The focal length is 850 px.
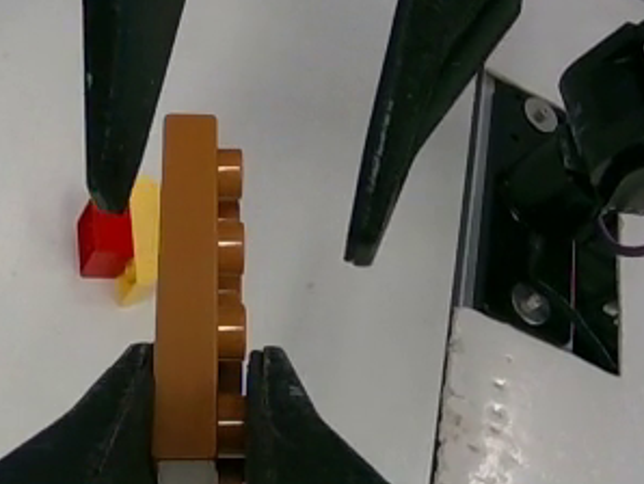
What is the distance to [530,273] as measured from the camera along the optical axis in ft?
1.847

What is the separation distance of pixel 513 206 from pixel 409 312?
11.9 cm

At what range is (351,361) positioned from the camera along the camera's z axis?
47.3 centimetres

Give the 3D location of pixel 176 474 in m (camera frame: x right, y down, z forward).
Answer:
(-0.022, 0.035, 0.124)

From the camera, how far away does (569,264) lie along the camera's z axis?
1.914ft

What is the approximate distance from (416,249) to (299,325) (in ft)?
0.344

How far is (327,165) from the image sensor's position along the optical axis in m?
0.531

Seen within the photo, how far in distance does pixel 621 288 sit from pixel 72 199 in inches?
15.16

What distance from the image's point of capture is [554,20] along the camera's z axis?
71.7cm

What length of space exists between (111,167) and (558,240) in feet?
1.540

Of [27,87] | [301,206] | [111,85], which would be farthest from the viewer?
[301,206]

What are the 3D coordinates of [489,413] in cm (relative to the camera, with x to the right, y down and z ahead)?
(9.7, 10.1, 50.4)

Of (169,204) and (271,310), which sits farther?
(271,310)

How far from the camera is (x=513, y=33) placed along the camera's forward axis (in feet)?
2.236

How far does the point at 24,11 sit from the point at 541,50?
1.326 feet

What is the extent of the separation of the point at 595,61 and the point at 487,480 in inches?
9.63

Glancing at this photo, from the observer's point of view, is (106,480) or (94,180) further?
(94,180)

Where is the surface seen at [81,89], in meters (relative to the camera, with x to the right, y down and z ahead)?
(-0.136, -0.086, 0.466)

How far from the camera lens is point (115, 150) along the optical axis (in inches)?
6.27

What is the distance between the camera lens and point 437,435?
48.1 cm

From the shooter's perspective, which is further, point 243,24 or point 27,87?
point 243,24

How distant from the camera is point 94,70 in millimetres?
154

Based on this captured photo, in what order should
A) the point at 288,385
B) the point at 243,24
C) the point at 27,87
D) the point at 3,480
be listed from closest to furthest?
1. the point at 3,480
2. the point at 288,385
3. the point at 27,87
4. the point at 243,24
